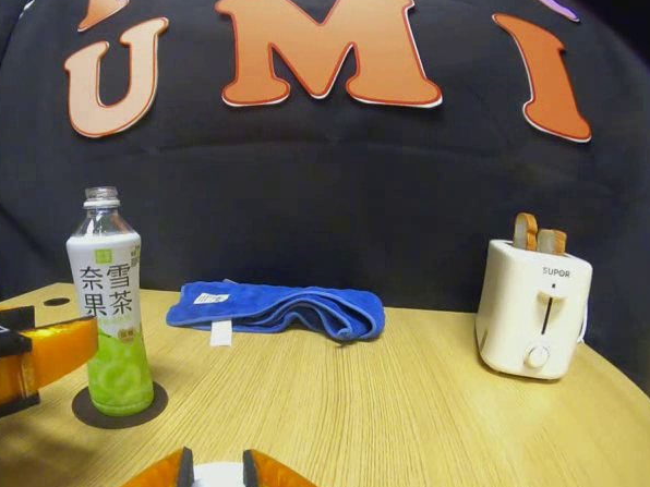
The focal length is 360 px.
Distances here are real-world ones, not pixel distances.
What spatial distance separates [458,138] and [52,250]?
94.2 centimetres

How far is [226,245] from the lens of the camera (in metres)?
0.65

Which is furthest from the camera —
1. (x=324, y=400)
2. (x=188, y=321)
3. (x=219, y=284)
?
(x=219, y=284)

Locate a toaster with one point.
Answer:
(536, 307)

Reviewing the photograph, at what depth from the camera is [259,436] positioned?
24.3cm

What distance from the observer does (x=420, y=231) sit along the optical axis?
23.63 inches

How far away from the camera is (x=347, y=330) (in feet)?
1.51

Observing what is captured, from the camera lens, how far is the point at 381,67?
21.60 inches

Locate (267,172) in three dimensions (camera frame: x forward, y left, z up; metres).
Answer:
(0.612, 0.096, 0.146)

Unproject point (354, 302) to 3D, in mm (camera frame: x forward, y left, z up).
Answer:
(520, -47, -98)

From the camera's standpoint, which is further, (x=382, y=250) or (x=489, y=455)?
(x=382, y=250)

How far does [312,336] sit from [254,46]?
1.981ft

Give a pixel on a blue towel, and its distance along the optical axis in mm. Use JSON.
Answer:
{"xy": [281, 307], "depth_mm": 509}

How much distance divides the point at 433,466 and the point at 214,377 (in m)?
0.25

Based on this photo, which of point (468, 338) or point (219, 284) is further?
point (219, 284)

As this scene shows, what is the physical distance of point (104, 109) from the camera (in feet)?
2.02

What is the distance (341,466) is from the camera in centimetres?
21.3

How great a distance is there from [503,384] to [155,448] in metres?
0.39

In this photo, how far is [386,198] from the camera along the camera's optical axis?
59.7 cm
